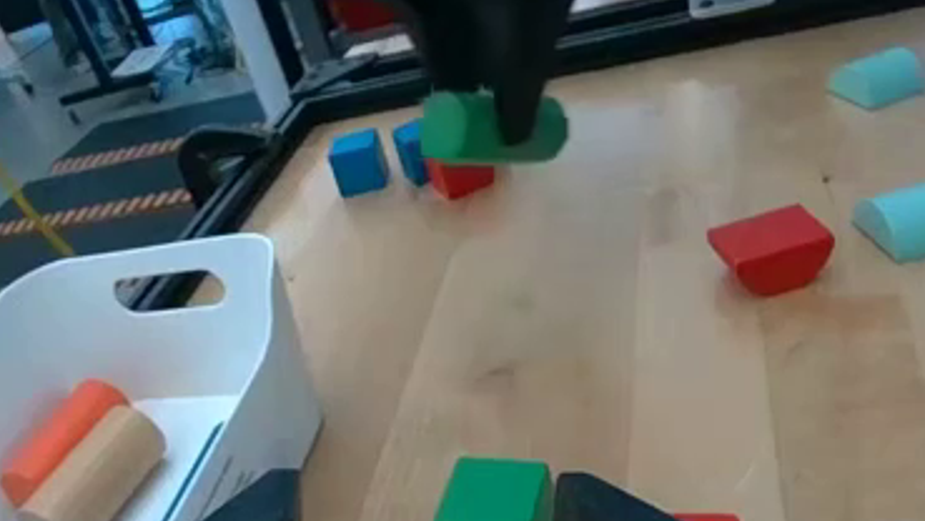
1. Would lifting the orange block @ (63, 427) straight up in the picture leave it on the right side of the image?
no
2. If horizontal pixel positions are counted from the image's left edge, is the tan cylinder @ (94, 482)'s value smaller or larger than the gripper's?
smaller
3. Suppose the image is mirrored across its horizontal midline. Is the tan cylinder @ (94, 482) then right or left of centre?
left
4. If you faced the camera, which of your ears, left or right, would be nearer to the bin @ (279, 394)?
right
